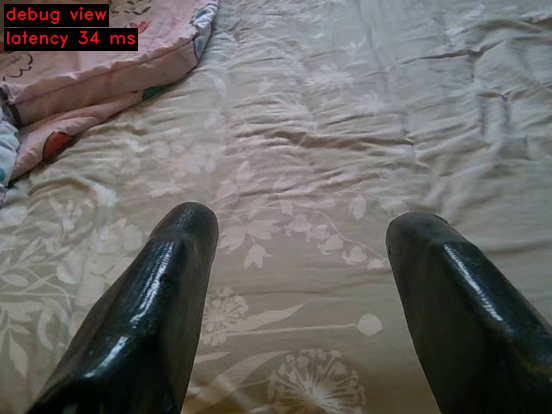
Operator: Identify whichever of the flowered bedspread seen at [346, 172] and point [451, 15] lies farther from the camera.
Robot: point [451, 15]
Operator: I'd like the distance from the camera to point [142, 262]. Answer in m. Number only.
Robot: 0.068
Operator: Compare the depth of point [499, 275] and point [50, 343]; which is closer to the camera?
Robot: point [499, 275]
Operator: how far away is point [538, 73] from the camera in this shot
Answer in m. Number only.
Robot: 0.517
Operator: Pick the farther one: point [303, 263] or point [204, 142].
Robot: point [204, 142]
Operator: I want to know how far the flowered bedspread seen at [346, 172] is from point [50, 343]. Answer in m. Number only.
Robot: 0.387
